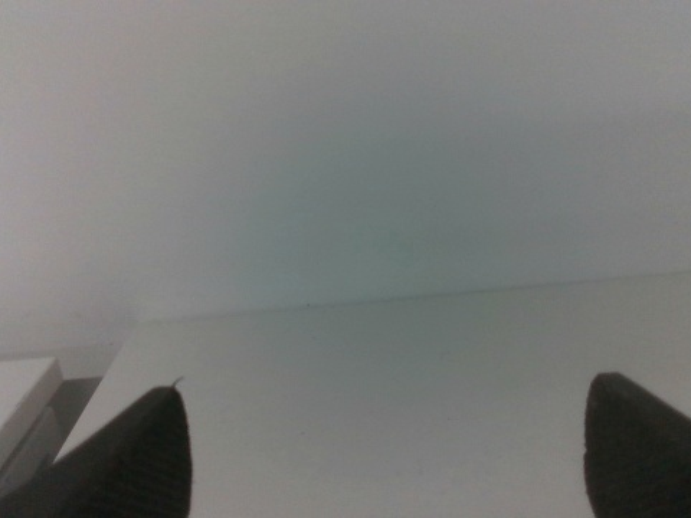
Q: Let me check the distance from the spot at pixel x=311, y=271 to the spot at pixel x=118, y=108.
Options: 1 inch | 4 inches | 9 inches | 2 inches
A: 9 inches
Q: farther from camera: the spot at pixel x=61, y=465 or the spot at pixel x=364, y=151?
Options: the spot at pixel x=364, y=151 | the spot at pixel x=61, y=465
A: the spot at pixel x=364, y=151
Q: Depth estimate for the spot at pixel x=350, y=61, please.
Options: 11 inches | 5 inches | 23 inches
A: 23 inches
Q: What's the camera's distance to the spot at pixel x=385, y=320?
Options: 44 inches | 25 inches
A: 25 inches
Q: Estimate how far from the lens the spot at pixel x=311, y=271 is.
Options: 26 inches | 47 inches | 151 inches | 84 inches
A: 26 inches
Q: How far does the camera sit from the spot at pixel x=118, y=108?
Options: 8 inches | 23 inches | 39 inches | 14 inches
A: 23 inches
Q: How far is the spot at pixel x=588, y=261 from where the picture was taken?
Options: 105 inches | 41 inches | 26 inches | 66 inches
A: 26 inches
